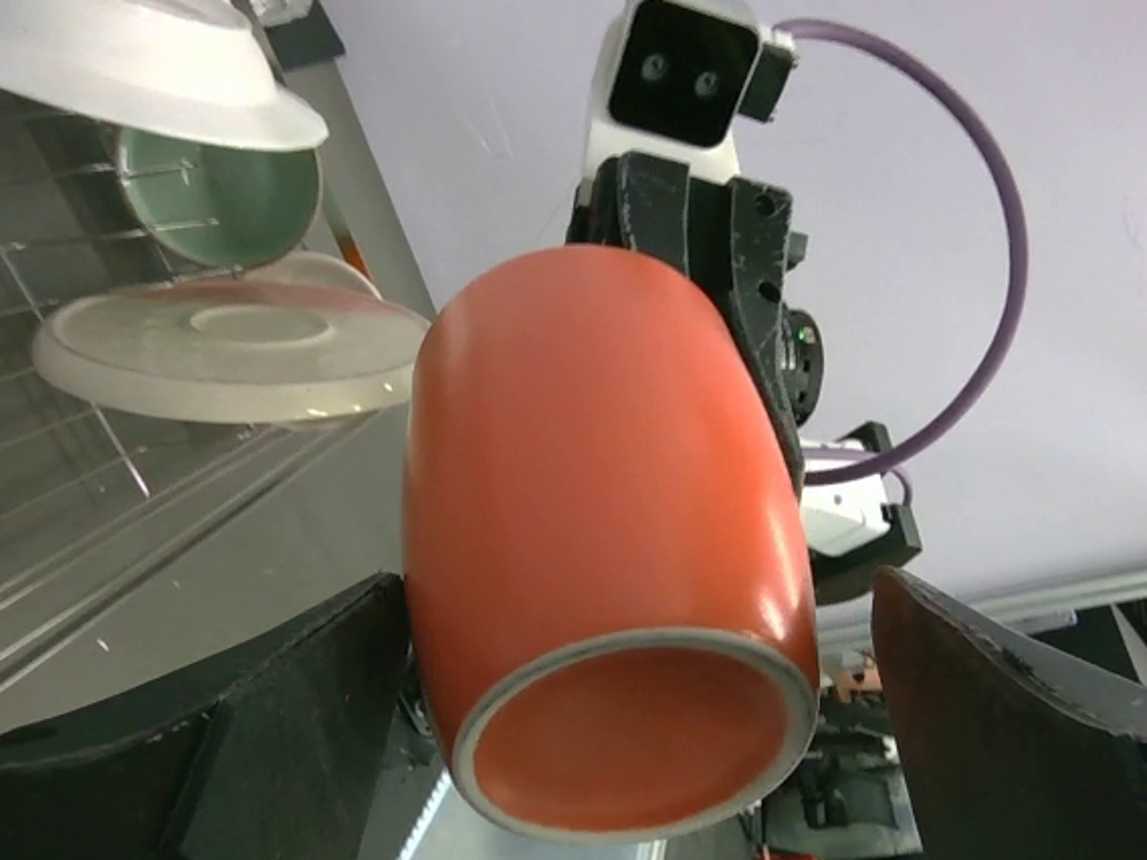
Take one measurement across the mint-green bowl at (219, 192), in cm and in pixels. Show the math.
Physical span: about 11.3 cm
Edges: (121, 191), (314, 214)
Apparent span = sqrt((314 - 121)^2 + (214 - 191)^2) = 194 px
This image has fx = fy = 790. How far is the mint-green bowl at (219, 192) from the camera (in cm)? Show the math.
Depth = focal length * physical span / apparent span = 790 * 11.3 / 194 = 46.0 cm
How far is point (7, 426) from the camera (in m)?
0.408
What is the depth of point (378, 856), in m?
0.591
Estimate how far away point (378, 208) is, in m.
0.845
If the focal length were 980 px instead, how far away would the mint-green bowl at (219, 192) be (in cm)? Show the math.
Depth = focal length * physical span / apparent span = 980 * 11.3 / 194 = 57.1 cm
